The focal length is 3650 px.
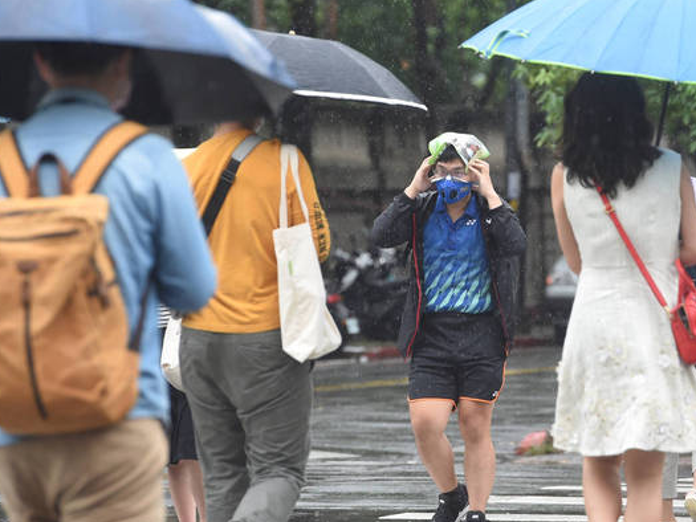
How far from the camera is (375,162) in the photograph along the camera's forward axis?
6727 centimetres

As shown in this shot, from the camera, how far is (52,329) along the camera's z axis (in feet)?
25.7

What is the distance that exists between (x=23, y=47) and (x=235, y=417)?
4115mm

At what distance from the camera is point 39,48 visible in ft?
28.6

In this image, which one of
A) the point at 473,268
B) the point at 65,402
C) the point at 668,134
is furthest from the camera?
the point at 668,134

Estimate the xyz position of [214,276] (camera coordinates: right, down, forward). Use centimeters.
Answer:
(-32, 4, 878)

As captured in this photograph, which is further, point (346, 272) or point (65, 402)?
point (346, 272)

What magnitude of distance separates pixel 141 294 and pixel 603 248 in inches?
165

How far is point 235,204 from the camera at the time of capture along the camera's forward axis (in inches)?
516

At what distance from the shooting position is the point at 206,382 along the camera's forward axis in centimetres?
1322

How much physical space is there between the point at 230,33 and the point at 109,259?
36.5 inches

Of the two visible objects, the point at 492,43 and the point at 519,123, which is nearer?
the point at 492,43

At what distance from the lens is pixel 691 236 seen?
41.5 feet

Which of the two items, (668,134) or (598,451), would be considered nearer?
(598,451)

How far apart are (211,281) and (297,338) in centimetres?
410

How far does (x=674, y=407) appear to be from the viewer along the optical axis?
40.9ft

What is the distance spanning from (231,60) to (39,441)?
112 cm

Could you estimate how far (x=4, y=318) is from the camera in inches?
309

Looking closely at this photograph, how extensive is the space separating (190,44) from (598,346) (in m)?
4.37

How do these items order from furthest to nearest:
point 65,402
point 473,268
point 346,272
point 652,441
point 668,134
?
point 346,272
point 668,134
point 473,268
point 652,441
point 65,402

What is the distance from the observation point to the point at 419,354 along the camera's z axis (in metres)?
17.7

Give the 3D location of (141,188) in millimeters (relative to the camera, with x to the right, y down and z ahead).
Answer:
(-473, -165, 8347)

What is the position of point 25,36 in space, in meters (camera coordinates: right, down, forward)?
(-0.72, -0.50, 8.12)
